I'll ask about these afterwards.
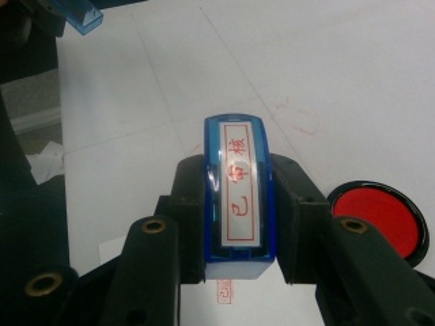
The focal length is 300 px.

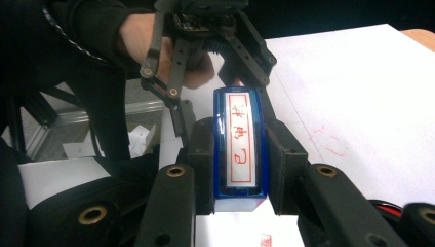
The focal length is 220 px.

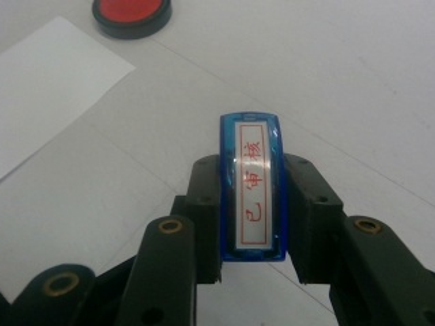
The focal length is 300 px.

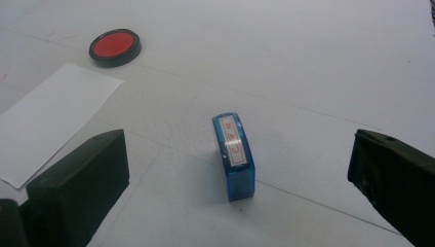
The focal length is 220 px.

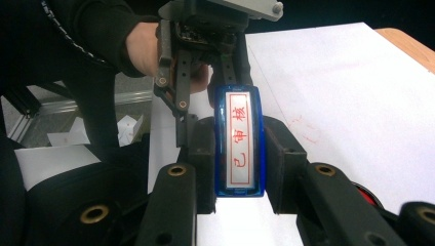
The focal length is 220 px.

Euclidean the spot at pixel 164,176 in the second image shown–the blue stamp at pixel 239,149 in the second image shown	1.3 inches
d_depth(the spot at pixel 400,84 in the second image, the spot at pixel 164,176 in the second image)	11.2 inches
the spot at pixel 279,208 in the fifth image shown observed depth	3.1 inches
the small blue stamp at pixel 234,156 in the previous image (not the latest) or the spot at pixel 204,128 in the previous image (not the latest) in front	The small blue stamp at pixel 234,156 in the previous image (not the latest)
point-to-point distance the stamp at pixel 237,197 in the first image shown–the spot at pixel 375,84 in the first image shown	11.3 inches
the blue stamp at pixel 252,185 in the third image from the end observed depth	3.6 inches
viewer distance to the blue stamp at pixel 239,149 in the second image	3.5 inches
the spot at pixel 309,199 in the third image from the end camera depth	3.0 inches
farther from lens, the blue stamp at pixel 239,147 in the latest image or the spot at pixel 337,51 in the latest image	The spot at pixel 337,51 in the latest image
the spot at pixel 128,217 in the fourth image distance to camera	7.1 inches
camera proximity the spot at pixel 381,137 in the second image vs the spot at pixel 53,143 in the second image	The spot at pixel 381,137 in the second image
